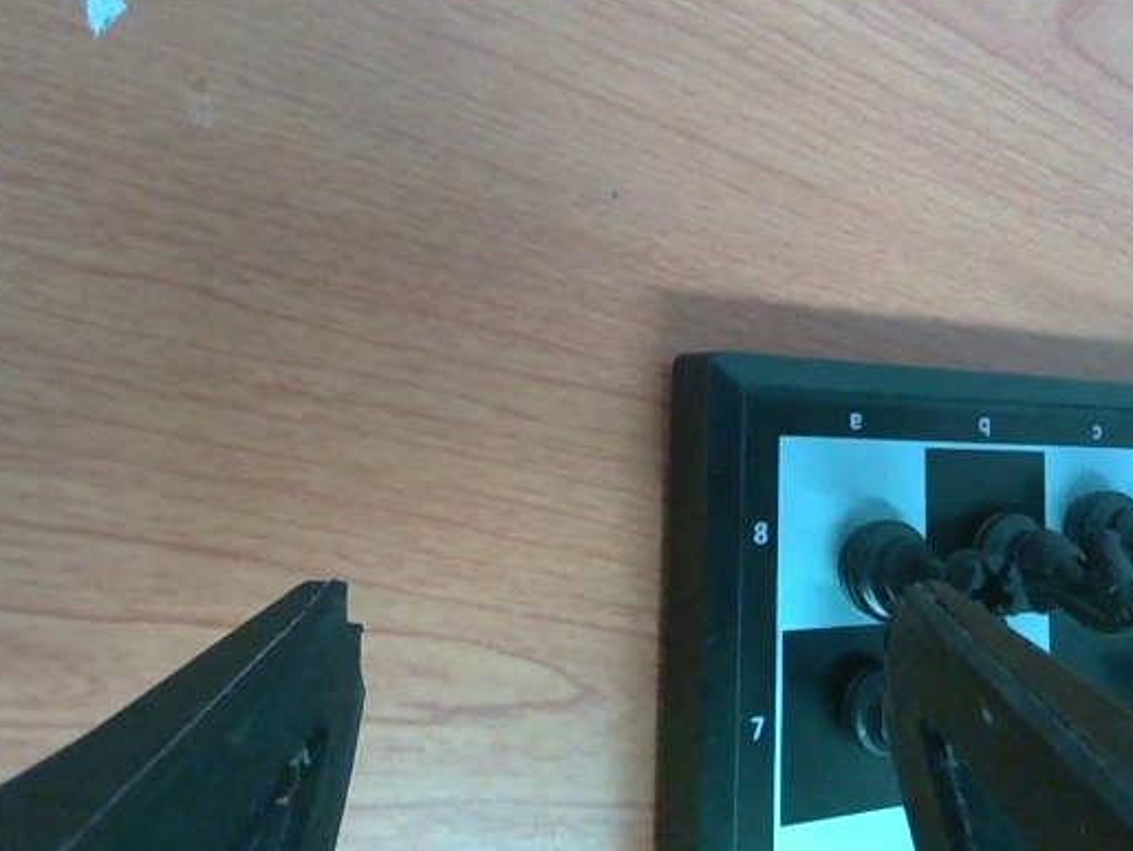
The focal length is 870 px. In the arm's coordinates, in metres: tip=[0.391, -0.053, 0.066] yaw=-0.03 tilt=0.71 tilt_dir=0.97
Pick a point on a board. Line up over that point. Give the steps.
Board: at (799, 453)
Going straight down, the gripper lands at: (488, 578)
Gap right in the image ≈ 0.050 m
Gap up in the image ≈ 0.021 m
Image right, in the arm's axes = (cos(yaw), sin(yaw)) = (cos(-0.03), sin(-0.03)) = (1.000, -0.030)
Image up, in the arm's axes = (-sin(yaw), cos(yaw)) = (0.030, 1.000)
Move = gap right × image right + gap up × image up = 0.050 × (1.000, -0.030) + 0.021 × (0.030, 1.000) = (0.051, 0.019) m
New position = tip + move = (0.391, -0.053) + (0.051, 0.019) = (0.442, -0.034) m
Length of the move = √(0.051² + 0.019²) = 0.054 m
Lined up before moving (within 0.02 m)? 0.054 ≥ 0.02, so no
